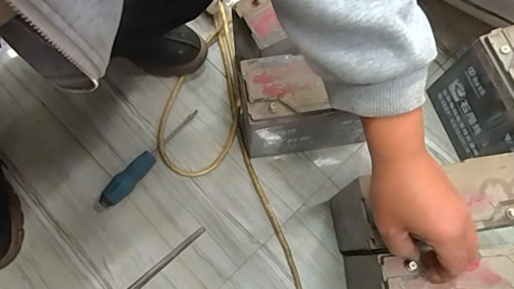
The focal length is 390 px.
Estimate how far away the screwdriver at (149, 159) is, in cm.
58.3
